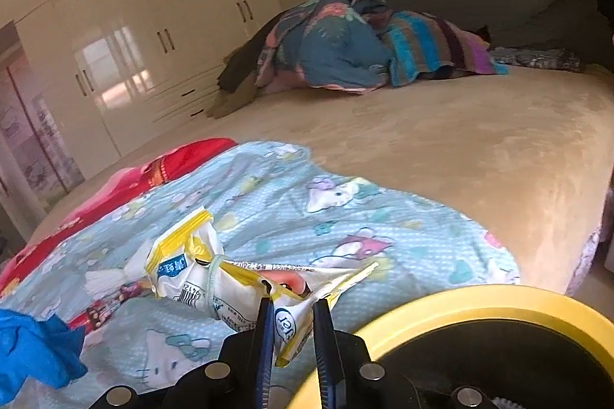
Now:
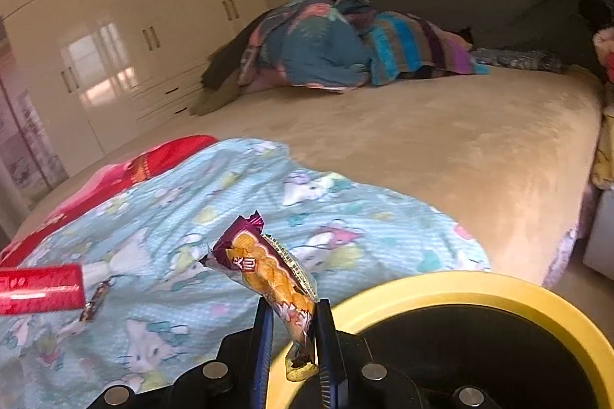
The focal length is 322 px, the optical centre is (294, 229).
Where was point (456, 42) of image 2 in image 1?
[475, 41]
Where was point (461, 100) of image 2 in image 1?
[483, 101]
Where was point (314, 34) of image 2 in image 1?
[332, 34]
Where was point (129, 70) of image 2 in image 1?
[144, 73]
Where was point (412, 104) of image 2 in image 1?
[434, 105]
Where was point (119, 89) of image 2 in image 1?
[135, 91]
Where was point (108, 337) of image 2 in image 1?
[126, 349]
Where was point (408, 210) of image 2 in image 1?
[437, 217]
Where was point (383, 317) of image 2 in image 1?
[417, 334]
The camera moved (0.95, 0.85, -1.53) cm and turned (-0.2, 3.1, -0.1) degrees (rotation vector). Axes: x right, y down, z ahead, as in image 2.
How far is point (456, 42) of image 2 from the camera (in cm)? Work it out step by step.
In image 1: (475, 41)
Lens distortion: too large to triangulate
Depth by eye ≈ 86.1 cm
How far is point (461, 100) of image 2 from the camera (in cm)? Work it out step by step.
In image 1: (483, 101)
Lens distortion: too large to triangulate
Depth by eye ≈ 67.3 cm
